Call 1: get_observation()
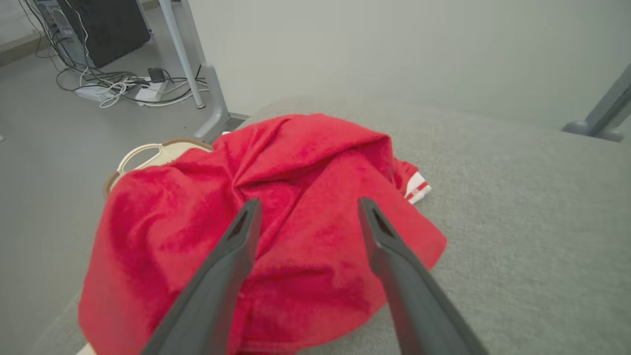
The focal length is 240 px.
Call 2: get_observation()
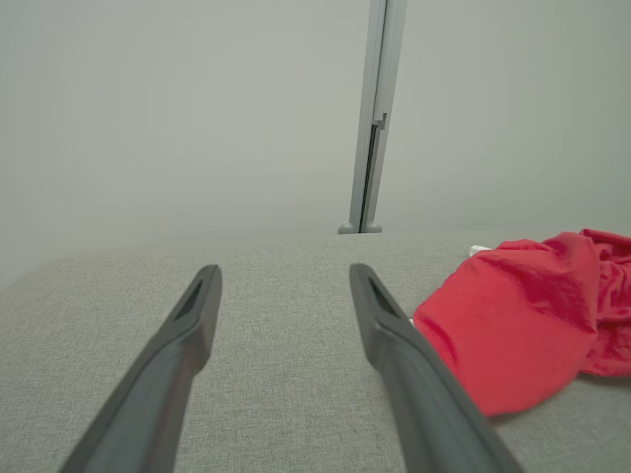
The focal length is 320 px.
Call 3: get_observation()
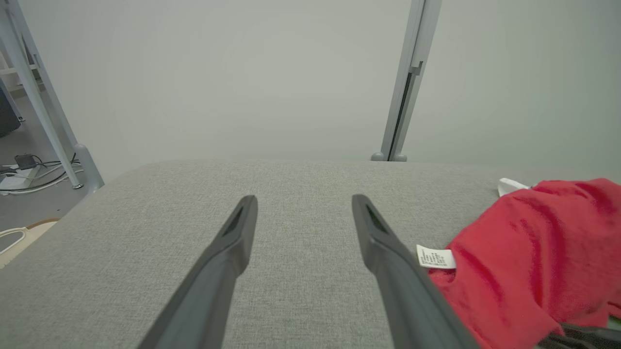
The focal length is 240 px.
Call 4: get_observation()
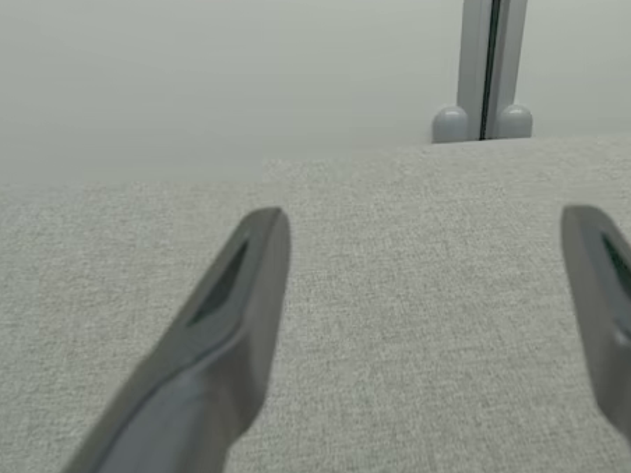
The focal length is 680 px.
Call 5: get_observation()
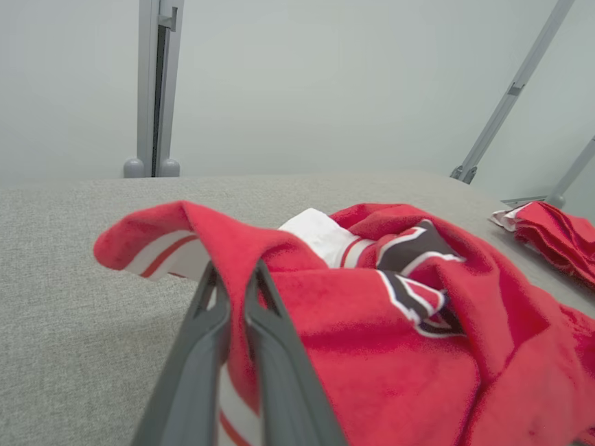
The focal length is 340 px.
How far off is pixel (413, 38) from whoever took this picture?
About 80 centimeters

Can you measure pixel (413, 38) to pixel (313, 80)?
About 25 centimeters

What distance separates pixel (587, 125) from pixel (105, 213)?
About 174 centimeters

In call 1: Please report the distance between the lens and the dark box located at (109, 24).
About 136 centimeters

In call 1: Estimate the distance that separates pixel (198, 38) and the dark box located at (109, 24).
About 124 centimeters

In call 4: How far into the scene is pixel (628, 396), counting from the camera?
About 8 centimeters

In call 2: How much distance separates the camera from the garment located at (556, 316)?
About 26 centimeters

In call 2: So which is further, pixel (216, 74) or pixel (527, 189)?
Pixel (527, 189)

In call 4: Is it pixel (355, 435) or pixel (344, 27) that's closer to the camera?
Pixel (355, 435)

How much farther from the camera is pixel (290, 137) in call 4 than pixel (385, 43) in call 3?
14 centimeters

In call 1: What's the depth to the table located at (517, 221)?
About 17 centimeters

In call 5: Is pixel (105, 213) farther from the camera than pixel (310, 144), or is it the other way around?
Pixel (310, 144)

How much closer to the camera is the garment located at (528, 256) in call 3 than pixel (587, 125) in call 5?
123 centimeters

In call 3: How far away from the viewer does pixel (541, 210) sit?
About 21 centimeters

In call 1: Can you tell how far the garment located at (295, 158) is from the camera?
About 14 centimeters

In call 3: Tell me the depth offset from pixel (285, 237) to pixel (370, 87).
About 40 centimeters

